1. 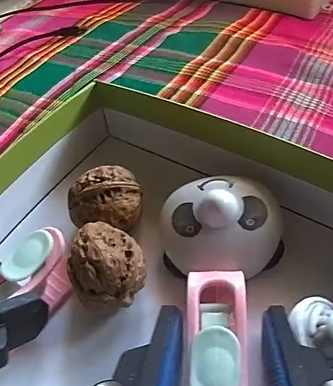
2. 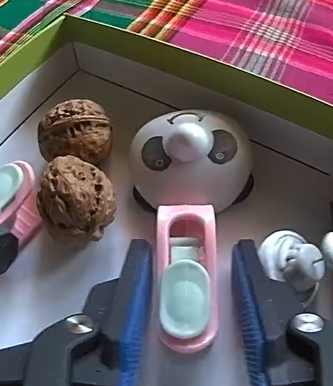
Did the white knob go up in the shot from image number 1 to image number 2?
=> yes
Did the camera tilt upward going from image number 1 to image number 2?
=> no
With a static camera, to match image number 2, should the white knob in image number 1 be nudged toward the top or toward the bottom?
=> toward the top
